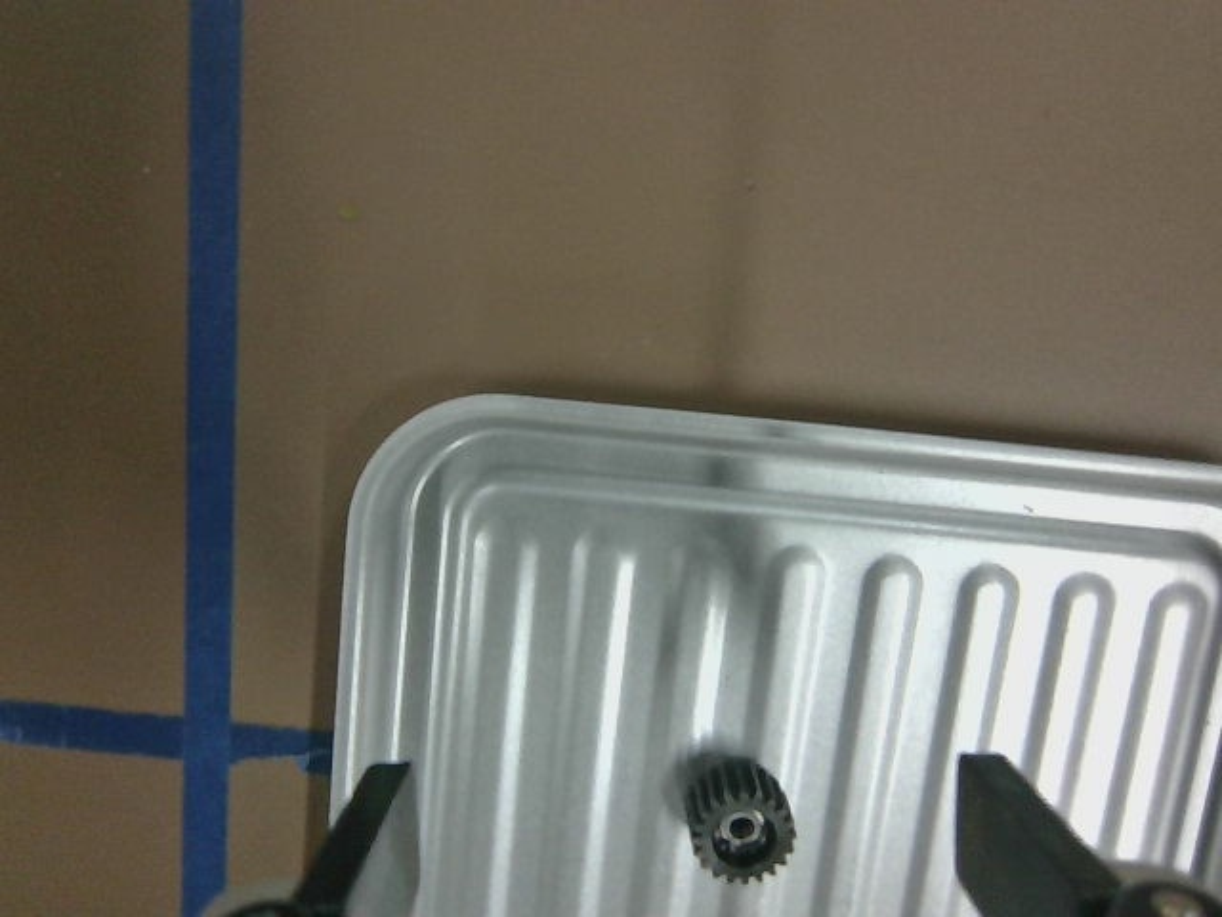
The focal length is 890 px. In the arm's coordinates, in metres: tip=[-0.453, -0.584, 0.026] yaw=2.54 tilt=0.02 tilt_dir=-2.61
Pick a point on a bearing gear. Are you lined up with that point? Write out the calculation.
Bearing gear: pixel (739, 820)
Spot straight below the gripper: (669, 715)
Error right in the image ≈ 0.014 m
Error up in the image ≈ -0.022 m
Image right, in the arm's axes = (cos(yaw), sin(yaw)) = (cos(2.54), sin(2.54)) = (-0.824, 0.566)
Image up, in the arm's axes = (-sin(yaw), cos(yaw)) = (-0.566, -0.824)
Move = error right × image right + error up × image up = 0.014 × (-0.824, 0.566) + (-0.022) × (-0.566, -0.824) = (0.001, 0.026) m
Target = tip + move = (-0.453, -0.584) + (0.001, 0.026) = (-0.452, -0.558) m
Distance to move = √(0.001² + 0.026²) = 0.026 m
Lined up (within 0.02 m)? 0.026 ≥ 0.02, so no
